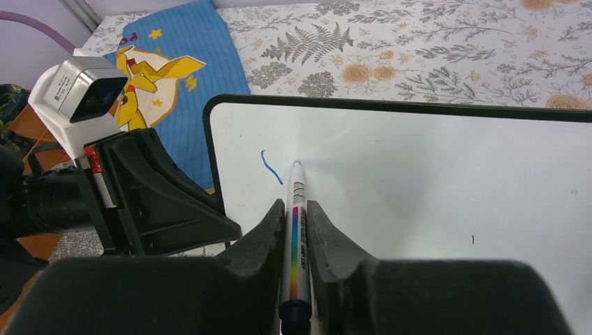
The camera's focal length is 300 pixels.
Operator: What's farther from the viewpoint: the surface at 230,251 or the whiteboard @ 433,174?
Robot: The whiteboard @ 433,174.
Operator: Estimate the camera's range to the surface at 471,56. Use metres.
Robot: 0.423 m.
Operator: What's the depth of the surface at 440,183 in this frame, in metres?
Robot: 0.179 m.
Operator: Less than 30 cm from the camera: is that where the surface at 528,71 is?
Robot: No.
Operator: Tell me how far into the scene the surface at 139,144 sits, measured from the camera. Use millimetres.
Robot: 243 mm.
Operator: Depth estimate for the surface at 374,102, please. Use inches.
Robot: 6.9 in.
